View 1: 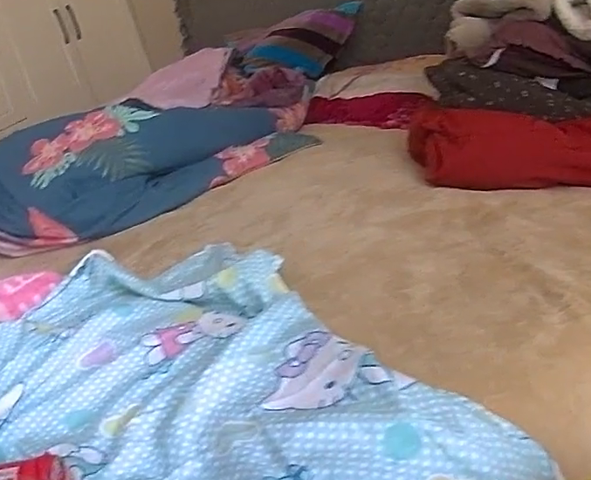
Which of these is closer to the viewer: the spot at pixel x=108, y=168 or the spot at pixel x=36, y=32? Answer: The spot at pixel x=108, y=168.
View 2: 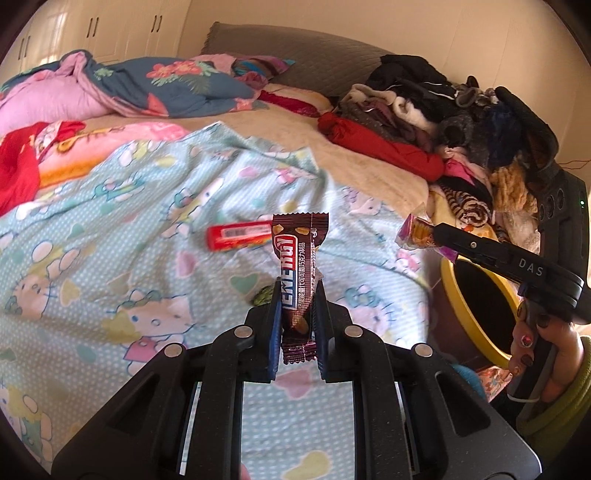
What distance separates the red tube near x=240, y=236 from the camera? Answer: 243 mm.
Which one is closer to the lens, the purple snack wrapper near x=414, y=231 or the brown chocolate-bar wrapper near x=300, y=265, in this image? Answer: The brown chocolate-bar wrapper.
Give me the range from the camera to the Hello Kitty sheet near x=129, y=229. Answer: 213 mm.
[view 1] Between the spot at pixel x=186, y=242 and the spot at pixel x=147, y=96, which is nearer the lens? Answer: The spot at pixel x=186, y=242.
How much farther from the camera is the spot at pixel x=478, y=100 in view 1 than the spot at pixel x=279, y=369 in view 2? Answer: 566 mm.
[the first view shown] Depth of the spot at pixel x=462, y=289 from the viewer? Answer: 458 mm.
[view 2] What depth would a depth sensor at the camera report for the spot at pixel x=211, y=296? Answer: 203 mm.
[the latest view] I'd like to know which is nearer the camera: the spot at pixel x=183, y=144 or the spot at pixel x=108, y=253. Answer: The spot at pixel x=108, y=253.
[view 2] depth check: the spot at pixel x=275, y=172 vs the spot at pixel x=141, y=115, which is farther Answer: The spot at pixel x=141, y=115.
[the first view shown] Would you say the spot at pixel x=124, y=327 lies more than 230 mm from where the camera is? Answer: Yep.
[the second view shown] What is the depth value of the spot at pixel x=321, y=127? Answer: 848 mm.
